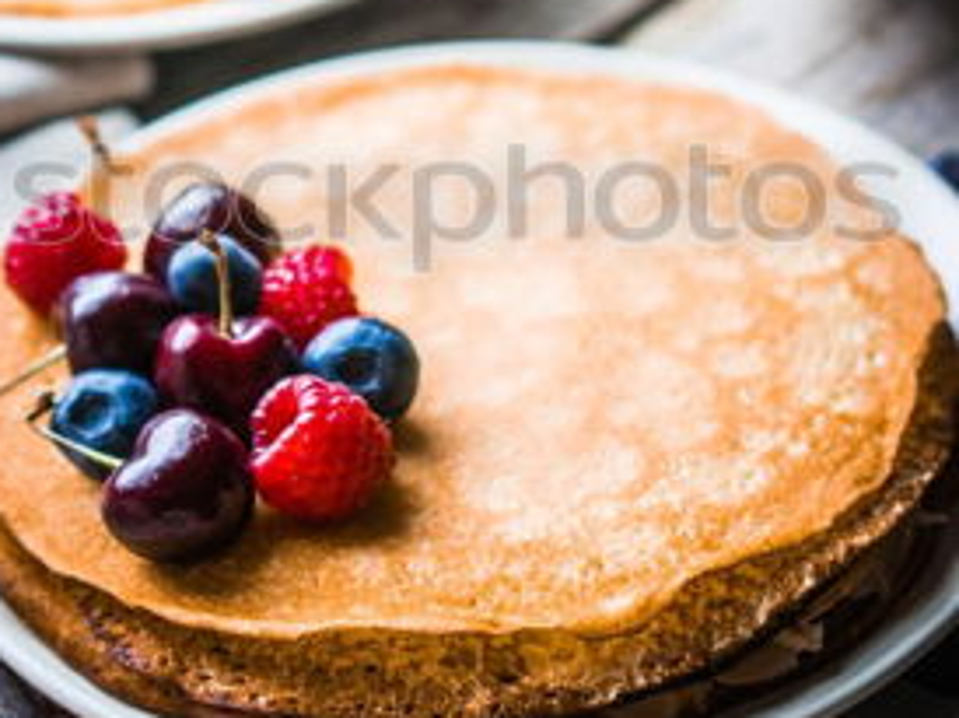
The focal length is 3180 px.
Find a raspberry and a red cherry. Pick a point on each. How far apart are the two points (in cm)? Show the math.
Raspberry: pixel (316, 450), depth: about 47.7 cm
Red cherry: pixel (180, 488), depth: about 47.3 cm
Offset across the image: about 2.1 cm
Depth offset = 47.7 - 47.3 = 0.4 cm
Distance = sqrt(offset across the image^2 + depth offset^2) = sqrt(2.1^2 + 0.4^2) = 2.1 cm
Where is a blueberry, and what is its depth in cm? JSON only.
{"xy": [369, 362], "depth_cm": 49.2}
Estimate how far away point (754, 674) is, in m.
0.470
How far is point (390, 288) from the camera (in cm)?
52.5
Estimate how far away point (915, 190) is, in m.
0.542
